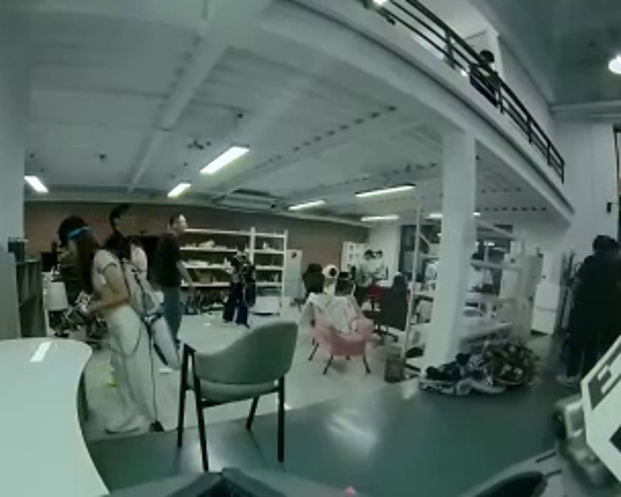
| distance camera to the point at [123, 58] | 7 ft. |
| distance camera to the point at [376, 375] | 11 ft. |
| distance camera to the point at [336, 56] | 7 ft. |
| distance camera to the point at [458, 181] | 10 ft. |
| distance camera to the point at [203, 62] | 7 ft. |
